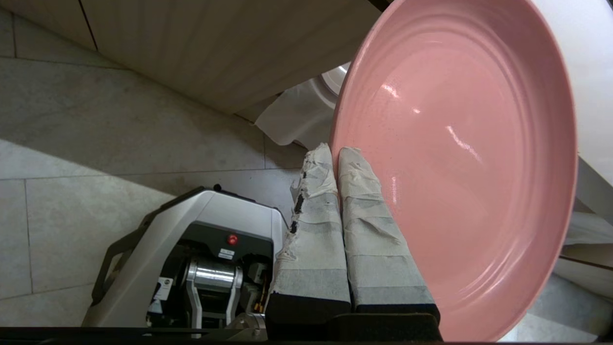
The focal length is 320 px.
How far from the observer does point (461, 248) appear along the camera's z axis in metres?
0.19

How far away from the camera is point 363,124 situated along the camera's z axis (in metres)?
0.16

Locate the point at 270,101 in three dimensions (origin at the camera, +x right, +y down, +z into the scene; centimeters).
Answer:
(-9.2, -18.2, 81.3)

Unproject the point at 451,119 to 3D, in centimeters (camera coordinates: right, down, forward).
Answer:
(8.6, -3.1, 18.7)

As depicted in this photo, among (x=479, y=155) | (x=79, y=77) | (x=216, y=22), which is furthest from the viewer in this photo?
(x=79, y=77)

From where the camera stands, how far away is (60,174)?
0.91 m

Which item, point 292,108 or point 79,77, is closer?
point 292,108

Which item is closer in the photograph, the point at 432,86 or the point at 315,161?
the point at 315,161

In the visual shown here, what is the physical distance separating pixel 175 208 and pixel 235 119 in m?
0.44

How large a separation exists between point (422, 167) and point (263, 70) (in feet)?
1.66

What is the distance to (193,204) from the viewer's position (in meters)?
0.84

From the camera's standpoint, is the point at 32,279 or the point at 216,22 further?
the point at 32,279

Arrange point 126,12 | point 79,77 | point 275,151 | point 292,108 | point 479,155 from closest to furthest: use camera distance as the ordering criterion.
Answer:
1. point 479,155
2. point 126,12
3. point 292,108
4. point 79,77
5. point 275,151

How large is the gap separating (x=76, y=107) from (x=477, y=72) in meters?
1.08

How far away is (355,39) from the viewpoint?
0.41 metres

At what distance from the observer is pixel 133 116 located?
0.99m

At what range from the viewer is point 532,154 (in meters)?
0.21

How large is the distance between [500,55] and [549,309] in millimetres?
2722

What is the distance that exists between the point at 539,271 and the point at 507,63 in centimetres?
13.0

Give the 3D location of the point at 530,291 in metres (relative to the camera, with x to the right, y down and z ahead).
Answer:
(0.136, 0.072, 0.188)

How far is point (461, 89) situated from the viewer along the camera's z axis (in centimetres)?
18.7

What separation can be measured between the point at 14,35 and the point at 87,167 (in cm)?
38.6

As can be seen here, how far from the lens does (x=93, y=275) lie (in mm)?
950
